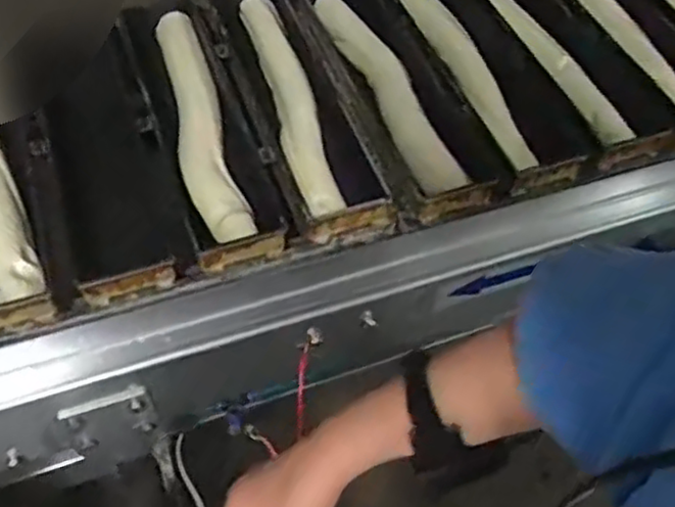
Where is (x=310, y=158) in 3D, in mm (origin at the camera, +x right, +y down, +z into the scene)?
(-29, -103, 776)

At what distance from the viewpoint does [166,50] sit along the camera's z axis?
881mm

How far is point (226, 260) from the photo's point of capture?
0.711 metres

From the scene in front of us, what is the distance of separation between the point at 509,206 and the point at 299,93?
27.9 cm

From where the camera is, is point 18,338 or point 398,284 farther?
point 398,284

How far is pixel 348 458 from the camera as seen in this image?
51.0 centimetres

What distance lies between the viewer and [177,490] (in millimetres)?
1216

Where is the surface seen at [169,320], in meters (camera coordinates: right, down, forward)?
(-0.165, 0.065, 0.701)

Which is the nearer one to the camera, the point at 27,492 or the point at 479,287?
the point at 479,287

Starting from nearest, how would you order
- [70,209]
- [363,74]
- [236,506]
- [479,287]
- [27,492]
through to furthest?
[236,506], [70,209], [479,287], [363,74], [27,492]

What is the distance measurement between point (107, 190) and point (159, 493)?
62.8 cm

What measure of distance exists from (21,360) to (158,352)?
0.415 feet

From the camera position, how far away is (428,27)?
0.961 metres

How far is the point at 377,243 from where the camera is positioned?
750 mm

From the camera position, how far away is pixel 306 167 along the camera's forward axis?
30.35 inches

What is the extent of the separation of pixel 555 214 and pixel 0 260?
1.890ft

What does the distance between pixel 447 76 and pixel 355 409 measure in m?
0.510

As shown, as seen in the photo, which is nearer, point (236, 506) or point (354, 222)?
point (236, 506)

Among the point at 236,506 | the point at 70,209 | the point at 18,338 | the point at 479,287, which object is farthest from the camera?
the point at 479,287

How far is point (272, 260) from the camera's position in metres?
0.726

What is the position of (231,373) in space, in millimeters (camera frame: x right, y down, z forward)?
(-168, 189, 1134)

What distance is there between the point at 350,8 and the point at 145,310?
1.637ft

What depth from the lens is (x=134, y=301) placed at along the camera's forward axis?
27.09 inches
